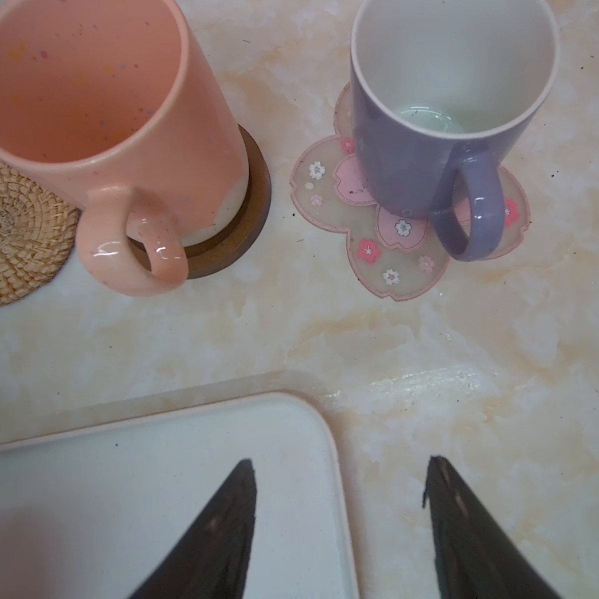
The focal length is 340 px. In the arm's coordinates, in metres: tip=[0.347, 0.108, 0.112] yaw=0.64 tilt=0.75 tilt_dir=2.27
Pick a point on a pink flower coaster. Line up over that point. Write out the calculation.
Pink flower coaster: at (376, 253)
Going straight down, the gripper lands at: (347, 438)
Gap right in the image ≈ 0.017 m
Gap up in the image ≈ 0.103 m
Image right, in the arm's axes = (cos(yaw), sin(yaw)) = (cos(0.64), sin(0.64)) = (0.802, 0.597)
Image up, in the arm's axes = (-sin(yaw), cos(yaw)) = (-0.597, 0.802)
Move = gap right × image right + gap up × image up = 0.017 × (0.802, 0.597) + 0.103 × (-0.597, 0.802) = (-0.048, 0.093) m
Target = tip + move = (0.347, 0.108) + (-0.048, 0.093) = (0.299, 0.201) m
Length of the move = √((-0.048)² + 0.093²) = 0.105 m
Lined up before the move (within 0.02 m)? 0.105 ≥ 0.02, so no
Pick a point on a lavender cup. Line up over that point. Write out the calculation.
Lavender cup: at (401, 155)
Going straight down, the gripper lands at: (347, 438)
Gap right in the image ≈ 0.025 m
Gap up in the image ≈ 0.119 m
Image right, in the arm's axes = (cos(yaw), sin(yaw)) = (cos(0.64), sin(0.64)) = (0.802, 0.597)
Image up, in the arm's axes = (-sin(yaw), cos(yaw)) = (-0.597, 0.802)
Move = gap right × image right + gap up × image up = 0.025 × (0.802, 0.597) + 0.119 × (-0.597, 0.802) = (-0.051, 0.110) m
Target = tip + move = (0.347, 0.108) + (-0.051, 0.110) = (0.296, 0.218) m
Length of the move = √((-0.051)² + 0.110²) = 0.121 m
Lined up before the move (within 0.02 m)? 0.121 ≥ 0.02, so no
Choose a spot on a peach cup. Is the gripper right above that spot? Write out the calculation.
Peach cup: at (106, 104)
Going straight down, the gripper lands at: (347, 438)
Gap right in the image ≈ -0.133 m
Gap up in the image ≈ 0.164 m
Image right, in the arm's axes = (cos(yaw), sin(yaw)) = (cos(0.64), sin(0.64)) = (0.802, 0.597)
Image up, in the arm's axes = (-sin(yaw), cos(yaw)) = (-0.597, 0.802)
Move = gap right × image right + gap up × image up = -0.133 × (0.802, 0.597) + 0.164 × (-0.597, 0.802) = (-0.205, 0.052) m
Target = tip + move = (0.347, 0.108) + (-0.205, 0.052) = (0.142, 0.160) m
Length of the move = √((-0.205)² + 0.052²) = 0.211 m
Lined up (within 0.02 m)? 0.211 ≥ 0.02, so no
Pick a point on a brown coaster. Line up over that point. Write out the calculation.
Brown coaster: at (253, 217)
Going straight down, the gripper lands at: (347, 438)
Gap right in the image ≈ -0.060 m
Gap up in the image ≈ 0.122 m
Image right, in the arm's axes = (cos(yaw), sin(yaw)) = (cos(0.64), sin(0.64)) = (0.802, 0.597)
Image up, in the arm's axes = (-sin(yaw), cos(yaw)) = (-0.597, 0.802)
Move = gap right × image right + gap up × image up = -0.060 × (0.802, 0.597) + 0.122 × (-0.597, 0.802) = (-0.121, 0.062) m
Target = tip + move = (0.347, 0.108) + (-0.121, 0.062) = (0.226, 0.170) m
Length of the move = √((-0.121)² + 0.062²) = 0.136 m
Lined up before the move (within 0.02 m)? 0.136 ≥ 0.02, so no
